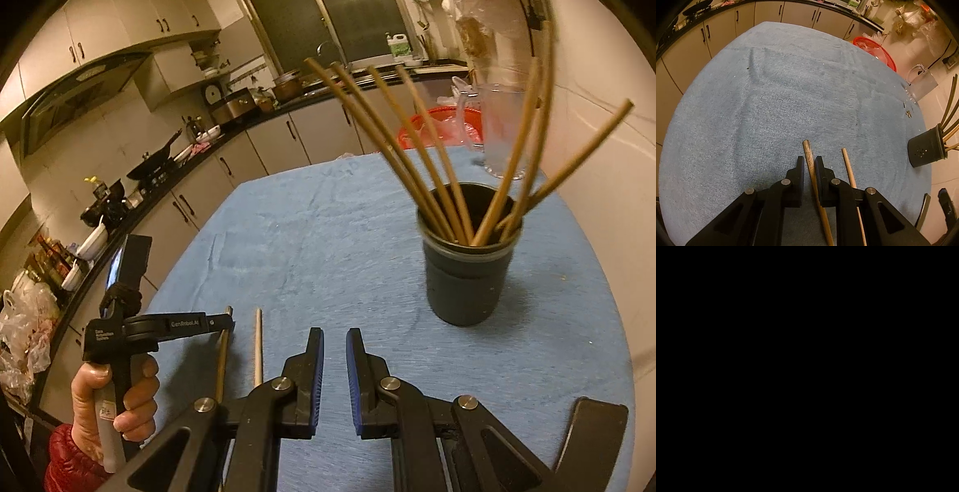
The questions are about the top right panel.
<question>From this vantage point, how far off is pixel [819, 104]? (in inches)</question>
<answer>It's about 6.1 in away.</answer>
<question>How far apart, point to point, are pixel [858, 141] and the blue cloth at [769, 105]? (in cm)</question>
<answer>Best guess: 12.6 cm.</answer>
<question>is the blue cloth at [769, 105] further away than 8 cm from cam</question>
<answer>yes</answer>
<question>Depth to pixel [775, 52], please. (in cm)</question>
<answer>17.8 cm, roughly.</answer>
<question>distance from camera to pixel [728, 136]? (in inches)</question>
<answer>Estimated at 4.3 in.</answer>
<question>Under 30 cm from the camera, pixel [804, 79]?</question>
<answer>yes</answer>
